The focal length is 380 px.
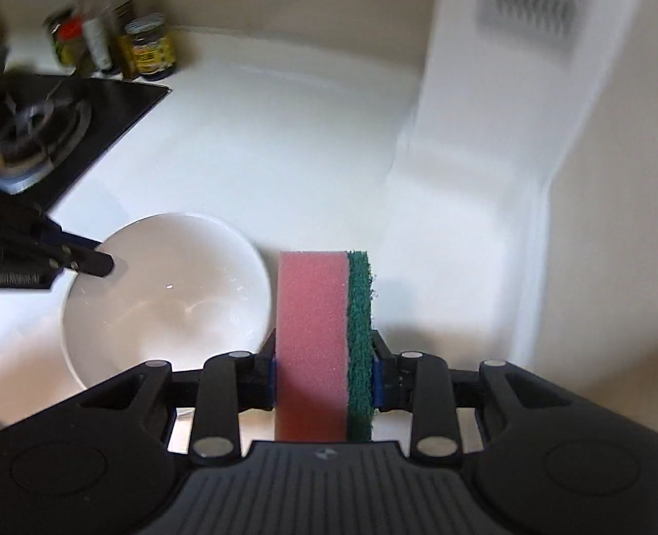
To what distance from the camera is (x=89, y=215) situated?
0.38m

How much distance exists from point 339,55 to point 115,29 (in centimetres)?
36.0

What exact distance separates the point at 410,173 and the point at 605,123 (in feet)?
0.72

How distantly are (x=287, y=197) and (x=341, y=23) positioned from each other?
25.9 centimetres

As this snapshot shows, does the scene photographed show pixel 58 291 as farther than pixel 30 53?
No

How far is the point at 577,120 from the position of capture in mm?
278

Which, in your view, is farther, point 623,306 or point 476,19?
point 476,19

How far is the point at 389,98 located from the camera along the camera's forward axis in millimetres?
482

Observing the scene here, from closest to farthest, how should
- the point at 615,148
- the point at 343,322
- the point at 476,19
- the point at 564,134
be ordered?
the point at 343,322, the point at 615,148, the point at 476,19, the point at 564,134

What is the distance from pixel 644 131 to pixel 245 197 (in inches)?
14.16

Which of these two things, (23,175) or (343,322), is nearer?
(343,322)

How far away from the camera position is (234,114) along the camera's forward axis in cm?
46.1

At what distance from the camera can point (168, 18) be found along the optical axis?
502 mm

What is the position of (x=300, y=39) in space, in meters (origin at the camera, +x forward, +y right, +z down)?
(0.472, -0.041, -0.321)

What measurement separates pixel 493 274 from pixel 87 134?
0.55 m

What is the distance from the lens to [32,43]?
24.49 inches

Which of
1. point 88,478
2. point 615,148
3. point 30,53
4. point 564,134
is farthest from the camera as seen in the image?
point 30,53

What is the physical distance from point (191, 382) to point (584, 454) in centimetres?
8.6

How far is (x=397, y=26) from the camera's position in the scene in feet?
1.35

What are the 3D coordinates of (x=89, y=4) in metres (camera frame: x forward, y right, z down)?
(0.414, -0.388, -0.414)

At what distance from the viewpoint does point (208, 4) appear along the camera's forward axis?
46.2 centimetres

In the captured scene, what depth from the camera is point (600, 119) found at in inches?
9.26

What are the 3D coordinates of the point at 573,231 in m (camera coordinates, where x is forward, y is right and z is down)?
(0.254, 0.189, -0.025)
